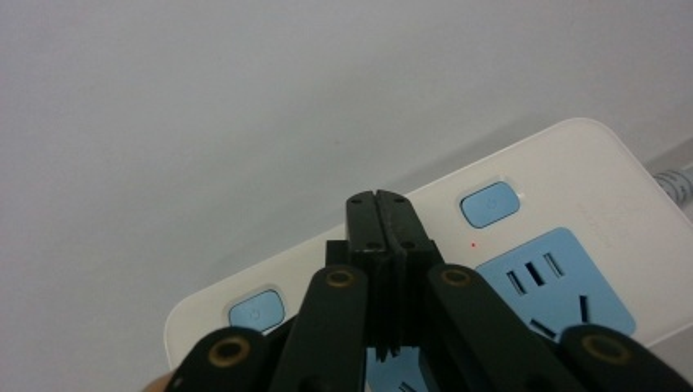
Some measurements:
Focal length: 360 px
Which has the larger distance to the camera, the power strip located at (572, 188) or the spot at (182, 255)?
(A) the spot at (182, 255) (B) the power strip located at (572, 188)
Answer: (A)
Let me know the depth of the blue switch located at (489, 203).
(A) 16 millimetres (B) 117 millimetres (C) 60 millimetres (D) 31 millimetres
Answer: (B)
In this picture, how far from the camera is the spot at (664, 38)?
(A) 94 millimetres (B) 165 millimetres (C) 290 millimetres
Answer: (B)
